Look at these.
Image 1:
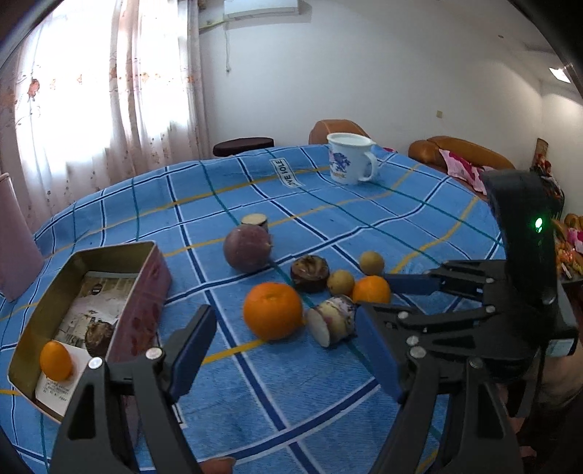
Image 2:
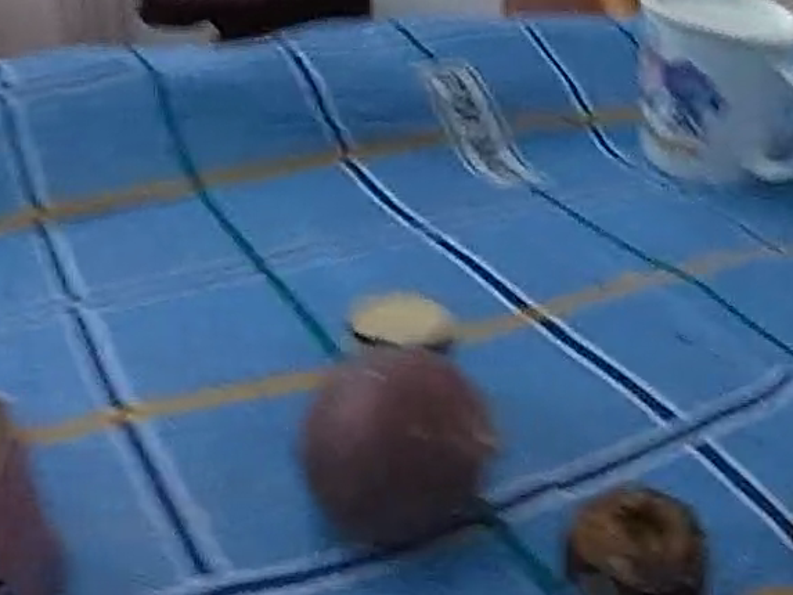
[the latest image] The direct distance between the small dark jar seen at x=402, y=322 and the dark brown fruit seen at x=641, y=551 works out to 103 mm.
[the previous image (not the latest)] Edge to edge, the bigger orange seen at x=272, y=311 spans 45 mm.
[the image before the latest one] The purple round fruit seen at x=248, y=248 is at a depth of 209 mm.
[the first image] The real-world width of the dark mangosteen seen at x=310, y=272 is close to 37 mm.
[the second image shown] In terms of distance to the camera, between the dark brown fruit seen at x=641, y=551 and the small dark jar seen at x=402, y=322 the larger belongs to the small dark jar.
